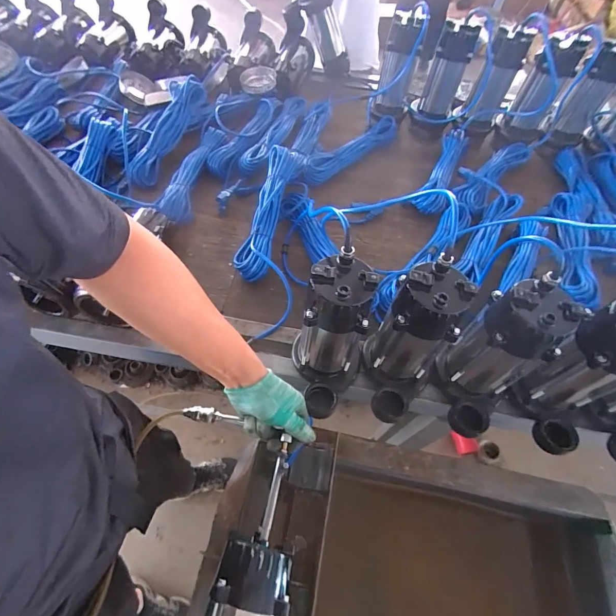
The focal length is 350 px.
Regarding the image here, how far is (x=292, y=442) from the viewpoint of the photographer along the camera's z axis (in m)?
0.486

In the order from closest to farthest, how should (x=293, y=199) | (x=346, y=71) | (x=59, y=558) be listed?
(x=59, y=558)
(x=293, y=199)
(x=346, y=71)

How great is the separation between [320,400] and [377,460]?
12.9 cm

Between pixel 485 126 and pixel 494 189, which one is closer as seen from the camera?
pixel 494 189

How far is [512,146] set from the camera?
957 millimetres

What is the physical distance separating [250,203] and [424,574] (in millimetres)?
846

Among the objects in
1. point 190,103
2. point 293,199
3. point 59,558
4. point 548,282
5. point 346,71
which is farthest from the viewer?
point 346,71

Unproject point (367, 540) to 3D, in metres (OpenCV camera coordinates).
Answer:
(0.115, 0.452, 0.667)

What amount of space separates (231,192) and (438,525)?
2.741ft

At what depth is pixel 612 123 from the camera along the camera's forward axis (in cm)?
93.5

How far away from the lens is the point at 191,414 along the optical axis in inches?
20.27

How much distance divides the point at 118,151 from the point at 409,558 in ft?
3.572

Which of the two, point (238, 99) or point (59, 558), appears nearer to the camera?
point (59, 558)

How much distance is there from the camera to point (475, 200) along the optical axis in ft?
2.841

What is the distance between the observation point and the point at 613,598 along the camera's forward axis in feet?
1.621

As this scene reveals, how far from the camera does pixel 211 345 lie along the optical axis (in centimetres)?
43.4

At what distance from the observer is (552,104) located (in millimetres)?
928

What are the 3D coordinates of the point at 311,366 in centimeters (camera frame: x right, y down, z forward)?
(0.5, 10.1, 59.3)

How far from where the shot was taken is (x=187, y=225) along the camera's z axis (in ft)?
2.601

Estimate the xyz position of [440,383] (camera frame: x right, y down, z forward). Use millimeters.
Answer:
(234, 134, 619)

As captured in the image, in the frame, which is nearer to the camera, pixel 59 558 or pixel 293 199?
pixel 59 558

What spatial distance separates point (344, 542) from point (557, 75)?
1161 mm

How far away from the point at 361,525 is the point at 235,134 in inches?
37.70
